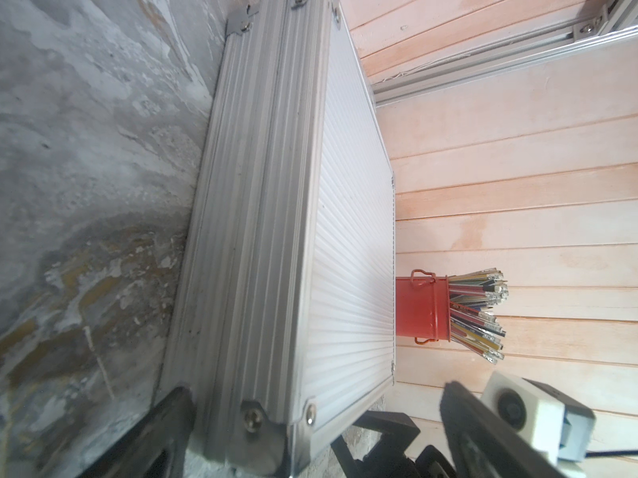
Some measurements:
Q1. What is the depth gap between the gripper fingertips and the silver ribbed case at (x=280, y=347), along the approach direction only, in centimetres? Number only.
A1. 0.5

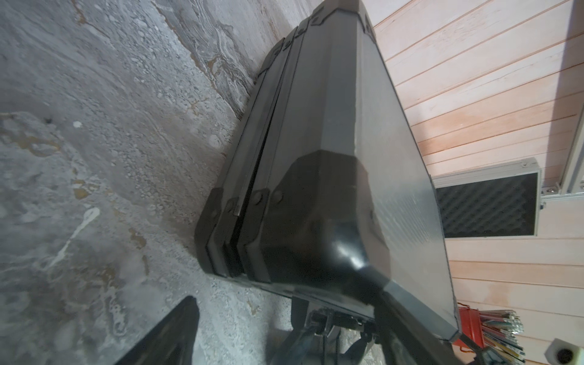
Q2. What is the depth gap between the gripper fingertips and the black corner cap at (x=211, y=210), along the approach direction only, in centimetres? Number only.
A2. 4.3

